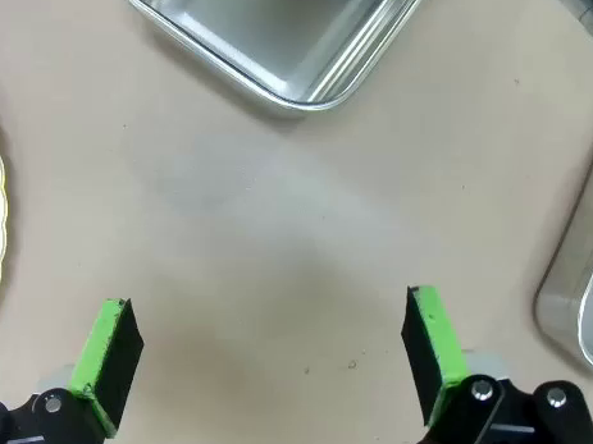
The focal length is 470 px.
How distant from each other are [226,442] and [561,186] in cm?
21.9

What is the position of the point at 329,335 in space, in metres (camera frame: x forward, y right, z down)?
(0.211, 0.016, 0.052)

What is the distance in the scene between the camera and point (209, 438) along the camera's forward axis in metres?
0.200

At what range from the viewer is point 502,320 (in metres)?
0.225

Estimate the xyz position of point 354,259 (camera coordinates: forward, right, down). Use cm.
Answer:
(21.4, 2.7, 1.7)

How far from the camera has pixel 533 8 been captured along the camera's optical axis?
9.31 inches

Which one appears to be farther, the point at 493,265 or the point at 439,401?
the point at 493,265

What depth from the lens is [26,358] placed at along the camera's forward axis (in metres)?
0.186

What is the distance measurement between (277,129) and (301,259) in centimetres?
6.0

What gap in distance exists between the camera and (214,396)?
0.201 meters

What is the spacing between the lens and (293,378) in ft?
0.680

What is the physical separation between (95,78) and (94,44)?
0.017 m

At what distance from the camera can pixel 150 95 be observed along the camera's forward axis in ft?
0.666

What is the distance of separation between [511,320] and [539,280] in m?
0.027

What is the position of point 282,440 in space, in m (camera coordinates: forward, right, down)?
(0.205, -0.005, 0.104)

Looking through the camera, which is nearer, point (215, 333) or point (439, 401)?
point (439, 401)

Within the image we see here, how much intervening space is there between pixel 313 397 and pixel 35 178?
165 mm

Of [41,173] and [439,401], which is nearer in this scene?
[439,401]

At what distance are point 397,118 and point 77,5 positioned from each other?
0.164 meters

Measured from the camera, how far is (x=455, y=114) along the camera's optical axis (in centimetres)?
22.5

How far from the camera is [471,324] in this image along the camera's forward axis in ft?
0.729
